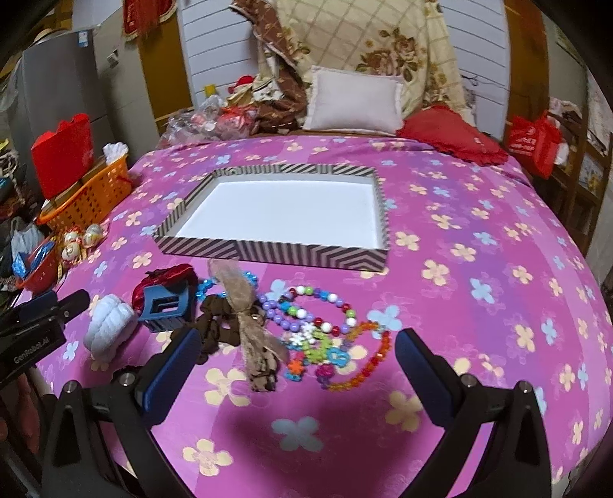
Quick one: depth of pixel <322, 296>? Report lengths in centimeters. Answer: 24.4
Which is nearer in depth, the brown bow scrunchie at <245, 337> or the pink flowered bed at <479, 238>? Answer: brown bow scrunchie
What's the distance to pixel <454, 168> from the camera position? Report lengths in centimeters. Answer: 47.7
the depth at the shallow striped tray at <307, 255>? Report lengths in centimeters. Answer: 26.7
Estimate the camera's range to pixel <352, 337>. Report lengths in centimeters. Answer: 20.8
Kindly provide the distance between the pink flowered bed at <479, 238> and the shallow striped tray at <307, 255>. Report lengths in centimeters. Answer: 28.5
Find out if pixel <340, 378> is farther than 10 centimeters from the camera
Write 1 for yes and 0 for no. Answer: 1
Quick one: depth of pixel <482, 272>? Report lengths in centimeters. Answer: 24.4
